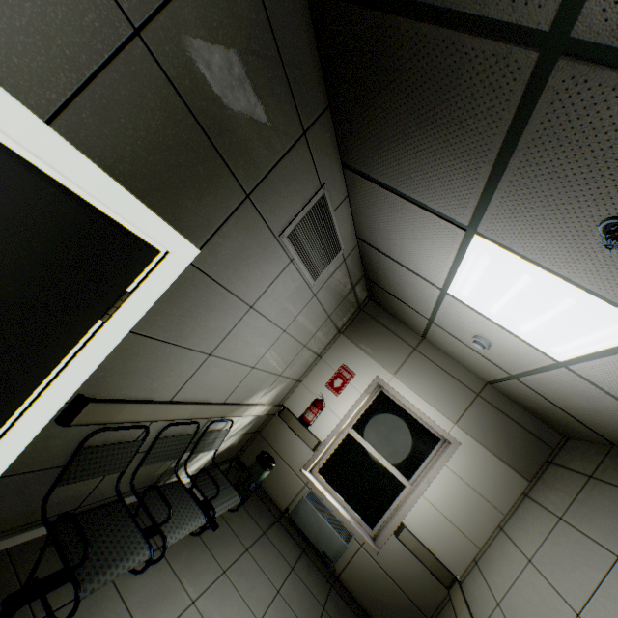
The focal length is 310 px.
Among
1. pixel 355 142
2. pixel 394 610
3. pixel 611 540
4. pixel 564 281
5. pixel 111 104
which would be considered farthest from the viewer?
pixel 394 610

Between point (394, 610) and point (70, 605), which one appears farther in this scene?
point (394, 610)

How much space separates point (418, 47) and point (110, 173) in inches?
48.5

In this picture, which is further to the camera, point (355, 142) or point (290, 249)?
point (290, 249)

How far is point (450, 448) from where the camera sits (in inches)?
159

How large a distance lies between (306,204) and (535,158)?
4.34ft

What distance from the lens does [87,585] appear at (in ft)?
5.37

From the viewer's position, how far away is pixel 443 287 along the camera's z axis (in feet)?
8.82

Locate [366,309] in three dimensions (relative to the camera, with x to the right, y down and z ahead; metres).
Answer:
(0.91, 0.01, 4.91)

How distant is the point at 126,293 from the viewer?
4.86 ft

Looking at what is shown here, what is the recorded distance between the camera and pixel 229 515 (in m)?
3.68

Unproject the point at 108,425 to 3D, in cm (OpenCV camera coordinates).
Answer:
(-129, 75, 199)

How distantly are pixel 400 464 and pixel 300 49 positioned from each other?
462 cm

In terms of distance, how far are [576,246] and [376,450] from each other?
3.84 metres

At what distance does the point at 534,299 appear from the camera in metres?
1.91

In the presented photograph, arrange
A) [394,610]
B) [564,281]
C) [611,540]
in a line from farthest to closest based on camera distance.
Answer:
[394,610], [611,540], [564,281]

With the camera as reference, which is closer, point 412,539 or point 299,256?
point 299,256

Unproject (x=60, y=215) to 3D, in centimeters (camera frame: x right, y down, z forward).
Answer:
(-88, -33, 110)

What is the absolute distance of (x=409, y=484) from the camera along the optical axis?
4164mm

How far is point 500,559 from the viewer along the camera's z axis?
324 cm

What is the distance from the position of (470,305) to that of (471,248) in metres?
0.82

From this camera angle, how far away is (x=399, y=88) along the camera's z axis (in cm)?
134

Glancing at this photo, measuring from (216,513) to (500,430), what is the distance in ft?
11.6
